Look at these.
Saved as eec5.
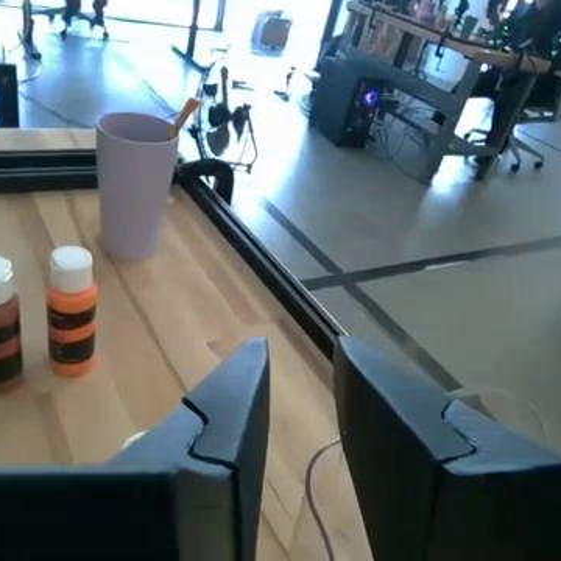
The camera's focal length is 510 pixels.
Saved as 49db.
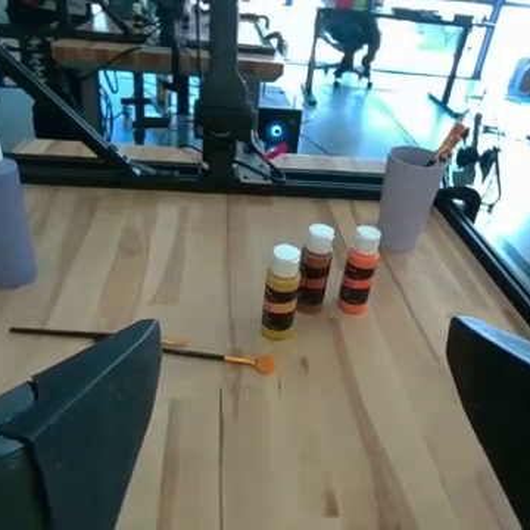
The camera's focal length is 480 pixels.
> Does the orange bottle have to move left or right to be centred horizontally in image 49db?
Left
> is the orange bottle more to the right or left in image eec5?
Left
